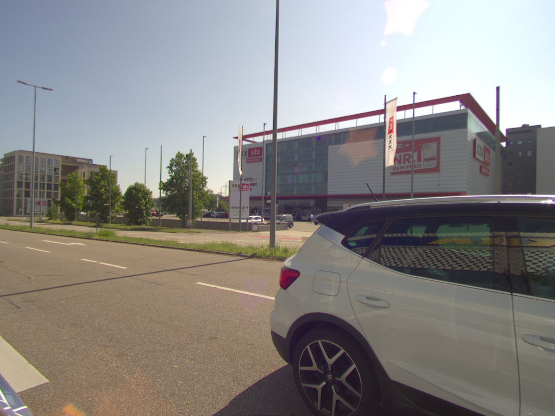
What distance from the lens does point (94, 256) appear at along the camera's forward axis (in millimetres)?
11788

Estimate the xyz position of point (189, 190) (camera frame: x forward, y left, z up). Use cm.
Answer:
(4261, 1097, 209)

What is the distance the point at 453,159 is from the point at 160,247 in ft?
260

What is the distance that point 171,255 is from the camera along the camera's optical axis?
459 inches

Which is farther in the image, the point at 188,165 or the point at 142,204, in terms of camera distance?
the point at 142,204

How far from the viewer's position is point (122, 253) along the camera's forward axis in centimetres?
1244

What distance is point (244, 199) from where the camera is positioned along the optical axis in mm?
40654

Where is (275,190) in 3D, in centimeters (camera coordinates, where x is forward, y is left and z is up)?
(1162, 10, 58)

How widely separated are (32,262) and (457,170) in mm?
83431

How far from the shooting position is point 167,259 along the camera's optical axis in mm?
11050

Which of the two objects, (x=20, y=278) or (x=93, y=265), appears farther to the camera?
(x=93, y=265)

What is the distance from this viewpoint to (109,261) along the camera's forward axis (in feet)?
34.1

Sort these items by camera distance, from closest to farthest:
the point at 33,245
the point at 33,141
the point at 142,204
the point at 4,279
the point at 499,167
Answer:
the point at 4,279 < the point at 33,245 < the point at 499,167 < the point at 33,141 < the point at 142,204

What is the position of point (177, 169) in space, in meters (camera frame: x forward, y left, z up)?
(45.10, 13.30, 5.00)

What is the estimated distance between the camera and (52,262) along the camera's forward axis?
1027 centimetres

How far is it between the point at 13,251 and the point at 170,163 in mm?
33347

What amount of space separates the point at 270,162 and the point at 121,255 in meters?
6.14

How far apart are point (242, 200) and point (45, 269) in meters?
31.6

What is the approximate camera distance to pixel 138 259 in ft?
36.2

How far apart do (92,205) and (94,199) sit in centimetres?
120

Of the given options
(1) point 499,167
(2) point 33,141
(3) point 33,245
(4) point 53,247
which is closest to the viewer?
(4) point 53,247

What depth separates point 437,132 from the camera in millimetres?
81173

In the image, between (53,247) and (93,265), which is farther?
(53,247)
